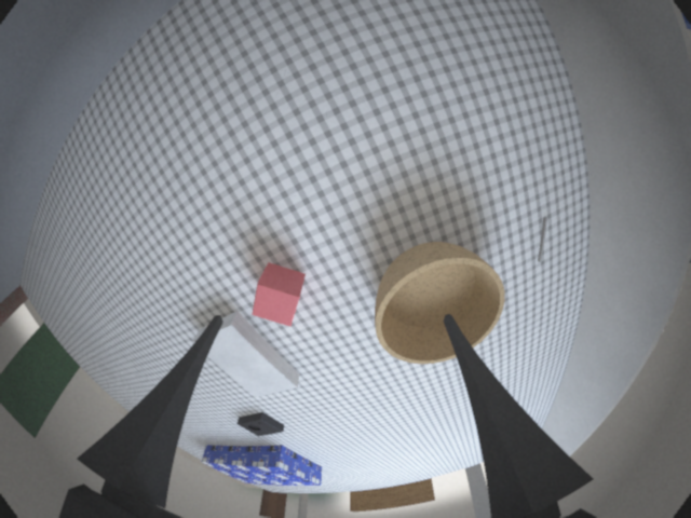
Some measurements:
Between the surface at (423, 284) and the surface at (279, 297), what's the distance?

approximately 12.8 centimetres

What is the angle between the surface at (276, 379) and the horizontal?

approximately 1°

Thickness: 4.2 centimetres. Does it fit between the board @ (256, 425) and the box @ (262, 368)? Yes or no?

yes

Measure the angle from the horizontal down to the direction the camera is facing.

approximately 62°

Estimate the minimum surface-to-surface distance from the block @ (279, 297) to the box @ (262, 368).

approximately 4.1 centimetres

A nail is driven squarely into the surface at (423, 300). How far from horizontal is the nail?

approximately 90°

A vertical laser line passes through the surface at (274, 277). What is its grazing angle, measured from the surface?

approximately 0°

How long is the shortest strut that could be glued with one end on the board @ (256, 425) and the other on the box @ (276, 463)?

approximately 7.6 centimetres

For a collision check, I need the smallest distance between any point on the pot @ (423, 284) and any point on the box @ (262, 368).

approximately 12.8 centimetres

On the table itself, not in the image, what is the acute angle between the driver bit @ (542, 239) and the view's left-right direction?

approximately 79°

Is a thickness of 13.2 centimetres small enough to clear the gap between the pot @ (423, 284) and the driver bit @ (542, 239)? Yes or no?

no

